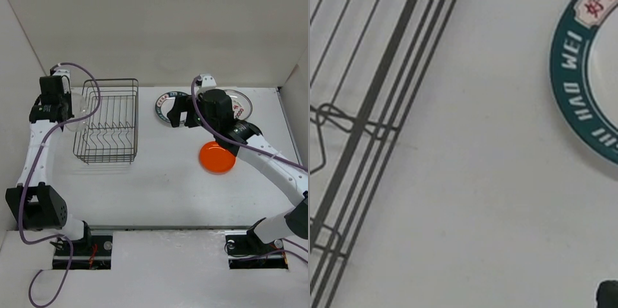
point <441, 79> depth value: 49.9 cm
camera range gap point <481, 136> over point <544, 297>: 6.4 cm
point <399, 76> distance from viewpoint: 47.0 cm
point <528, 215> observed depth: 43.2 cm
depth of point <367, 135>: 49.8 cm
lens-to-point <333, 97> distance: 52.3 cm
